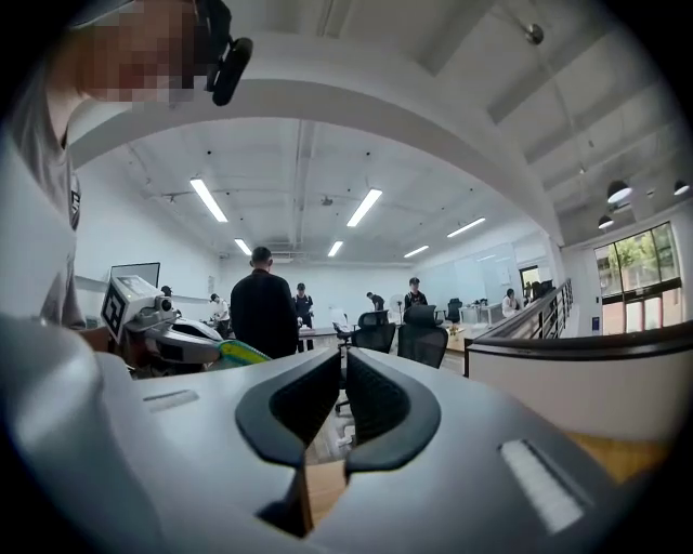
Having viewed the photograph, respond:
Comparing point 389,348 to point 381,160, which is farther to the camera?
point 381,160

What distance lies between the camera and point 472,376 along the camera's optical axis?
1.709 feet

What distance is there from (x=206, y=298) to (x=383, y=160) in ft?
19.85

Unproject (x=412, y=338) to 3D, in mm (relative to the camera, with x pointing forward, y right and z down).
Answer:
(1253, 555, 547)

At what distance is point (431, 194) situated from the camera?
3682 millimetres

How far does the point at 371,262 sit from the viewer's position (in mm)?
6104

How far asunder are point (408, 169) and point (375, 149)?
0.91m

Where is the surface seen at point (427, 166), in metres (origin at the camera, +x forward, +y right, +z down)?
(2.804, 1.680, -2.188)

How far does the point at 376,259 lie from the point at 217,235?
553.9 centimetres

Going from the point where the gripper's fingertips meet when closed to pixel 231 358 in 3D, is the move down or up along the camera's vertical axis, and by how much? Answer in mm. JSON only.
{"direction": "down", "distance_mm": 54}

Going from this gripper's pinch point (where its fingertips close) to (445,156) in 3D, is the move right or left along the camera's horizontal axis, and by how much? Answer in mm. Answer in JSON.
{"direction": "right", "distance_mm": 727}

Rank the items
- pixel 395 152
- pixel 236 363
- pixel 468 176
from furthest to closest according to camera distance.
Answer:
pixel 468 176 → pixel 395 152 → pixel 236 363

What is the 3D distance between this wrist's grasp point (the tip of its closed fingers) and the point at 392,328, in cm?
164.3

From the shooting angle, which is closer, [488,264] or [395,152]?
[395,152]

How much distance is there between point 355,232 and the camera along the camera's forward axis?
17.787 feet

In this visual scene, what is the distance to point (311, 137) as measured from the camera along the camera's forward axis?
1.96 m

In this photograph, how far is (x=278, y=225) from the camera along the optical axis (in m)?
4.39

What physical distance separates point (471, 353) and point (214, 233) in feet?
19.18

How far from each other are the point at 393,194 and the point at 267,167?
111.56 inches

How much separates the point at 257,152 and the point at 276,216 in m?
1.99

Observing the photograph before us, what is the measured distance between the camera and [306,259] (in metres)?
5.63

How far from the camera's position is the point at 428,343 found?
1085mm

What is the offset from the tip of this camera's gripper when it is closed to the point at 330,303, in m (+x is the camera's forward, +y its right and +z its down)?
(5.479, -0.496, 1.022)

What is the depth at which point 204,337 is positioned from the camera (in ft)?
0.59

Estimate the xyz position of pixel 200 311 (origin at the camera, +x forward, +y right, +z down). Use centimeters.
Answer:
(385.0, -427.6, 114.5)

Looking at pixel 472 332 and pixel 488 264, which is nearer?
pixel 472 332

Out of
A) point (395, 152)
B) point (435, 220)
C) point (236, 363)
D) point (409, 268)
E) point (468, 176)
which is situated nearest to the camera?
point (236, 363)
